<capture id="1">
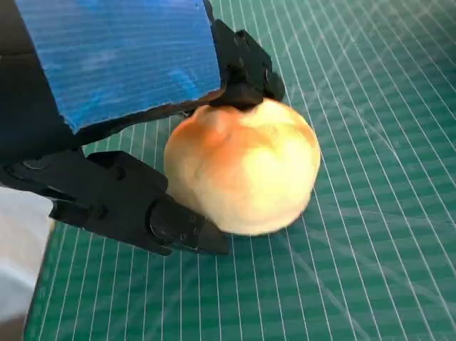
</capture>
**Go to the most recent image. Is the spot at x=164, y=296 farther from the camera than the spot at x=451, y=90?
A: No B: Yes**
A

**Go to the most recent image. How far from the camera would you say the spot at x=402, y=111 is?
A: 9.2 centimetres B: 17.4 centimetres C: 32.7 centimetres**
B

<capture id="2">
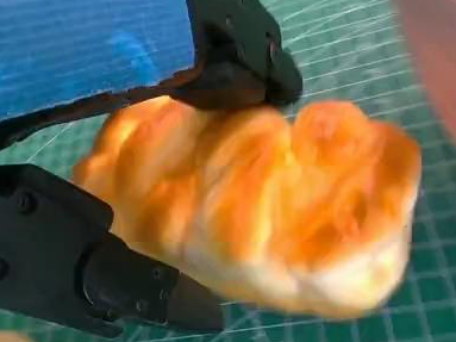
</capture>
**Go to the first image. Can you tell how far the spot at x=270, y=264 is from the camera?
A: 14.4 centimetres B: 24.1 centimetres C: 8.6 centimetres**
A

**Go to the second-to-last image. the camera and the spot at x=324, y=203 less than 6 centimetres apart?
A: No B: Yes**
A

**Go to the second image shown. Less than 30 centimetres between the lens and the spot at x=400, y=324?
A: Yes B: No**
A

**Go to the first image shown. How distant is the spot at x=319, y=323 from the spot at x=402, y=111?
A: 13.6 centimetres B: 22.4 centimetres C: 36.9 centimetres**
A

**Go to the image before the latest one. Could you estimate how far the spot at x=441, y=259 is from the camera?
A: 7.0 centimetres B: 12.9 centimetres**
B

